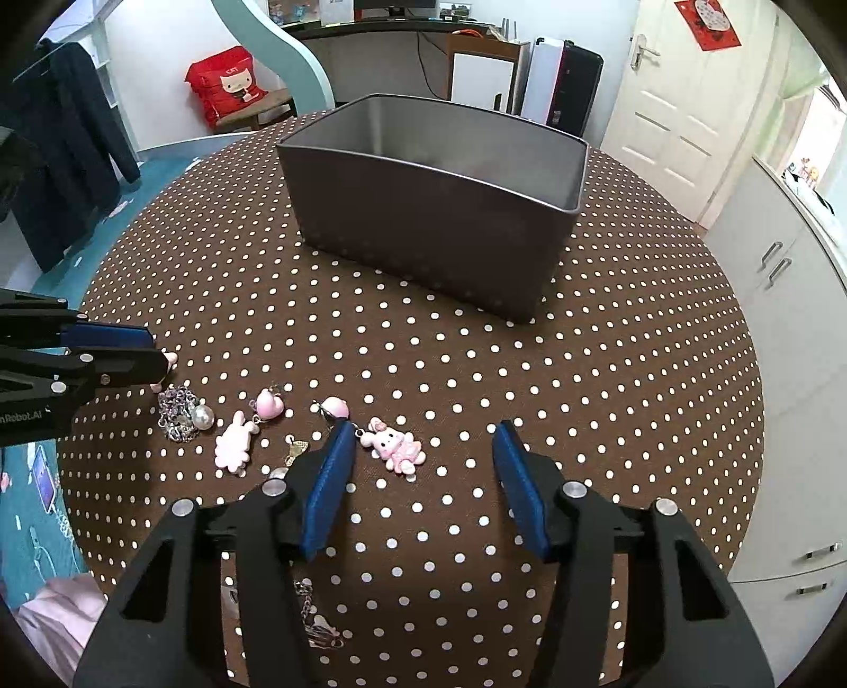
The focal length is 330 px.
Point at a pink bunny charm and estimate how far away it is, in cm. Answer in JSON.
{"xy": [396, 450], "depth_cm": 12.0}
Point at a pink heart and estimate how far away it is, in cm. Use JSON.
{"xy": [270, 405], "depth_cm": 12.2}
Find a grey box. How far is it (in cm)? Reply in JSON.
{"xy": [434, 222], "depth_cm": 12.9}
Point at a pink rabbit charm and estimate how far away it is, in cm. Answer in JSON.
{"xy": [233, 447], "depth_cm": 11.2}
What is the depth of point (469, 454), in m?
0.12
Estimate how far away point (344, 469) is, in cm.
10.2
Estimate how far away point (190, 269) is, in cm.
17.5
